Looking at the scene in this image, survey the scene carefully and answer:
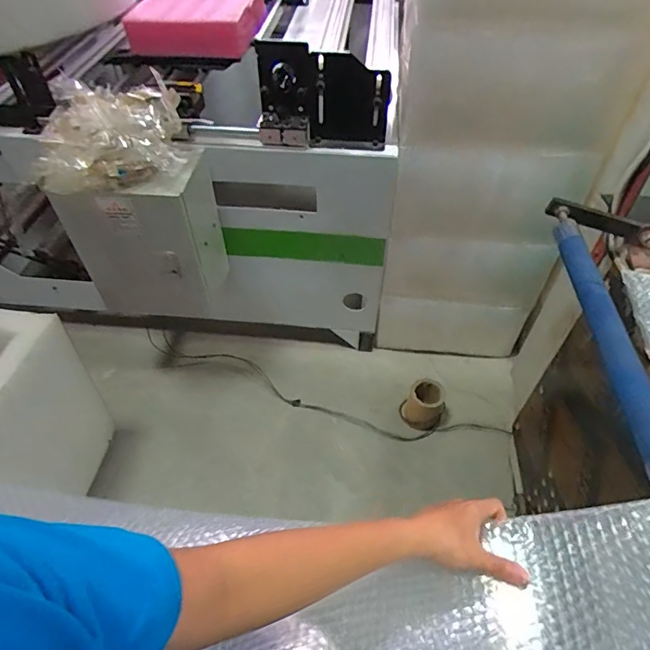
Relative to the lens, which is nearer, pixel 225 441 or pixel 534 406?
pixel 534 406

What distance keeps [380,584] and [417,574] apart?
57 millimetres

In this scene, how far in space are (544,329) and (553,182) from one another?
1.173 ft

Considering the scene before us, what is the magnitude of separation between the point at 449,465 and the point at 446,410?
0.518ft

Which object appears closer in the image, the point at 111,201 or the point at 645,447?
the point at 645,447

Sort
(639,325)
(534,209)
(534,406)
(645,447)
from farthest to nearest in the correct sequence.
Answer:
(534,209), (534,406), (639,325), (645,447)

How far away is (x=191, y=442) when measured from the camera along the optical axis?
1472 millimetres

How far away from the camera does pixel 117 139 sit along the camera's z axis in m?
0.92

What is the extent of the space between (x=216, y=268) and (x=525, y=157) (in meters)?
0.86

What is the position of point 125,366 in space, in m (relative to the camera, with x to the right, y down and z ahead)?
(-0.679, 0.142, 1.584)

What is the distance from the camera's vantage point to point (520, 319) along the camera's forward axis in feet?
4.67

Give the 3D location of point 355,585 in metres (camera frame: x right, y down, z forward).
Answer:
(0.045, 0.388, 0.692)

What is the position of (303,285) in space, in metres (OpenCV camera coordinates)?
(-0.065, -0.122, 1.422)

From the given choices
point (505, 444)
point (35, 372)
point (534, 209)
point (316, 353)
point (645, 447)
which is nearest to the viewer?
point (645, 447)

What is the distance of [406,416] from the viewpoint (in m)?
1.38

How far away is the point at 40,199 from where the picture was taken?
1351 millimetres

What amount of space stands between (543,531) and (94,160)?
0.97 metres

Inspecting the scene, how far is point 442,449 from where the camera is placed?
1.36 metres

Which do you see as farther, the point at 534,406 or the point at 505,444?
the point at 505,444

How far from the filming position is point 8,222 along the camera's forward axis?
4.827ft

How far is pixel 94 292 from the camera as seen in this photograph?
1513 mm

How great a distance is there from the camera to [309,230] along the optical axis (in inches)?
49.61

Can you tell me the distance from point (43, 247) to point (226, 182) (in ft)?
2.53
